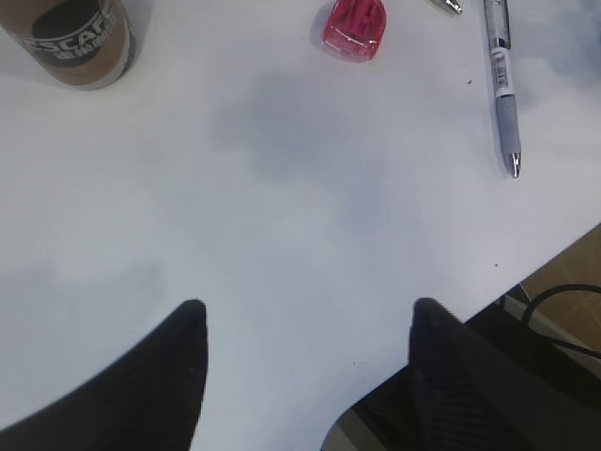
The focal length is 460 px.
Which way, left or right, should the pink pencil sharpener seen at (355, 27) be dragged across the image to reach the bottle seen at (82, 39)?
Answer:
left
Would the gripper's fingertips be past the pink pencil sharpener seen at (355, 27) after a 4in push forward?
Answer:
Nope.
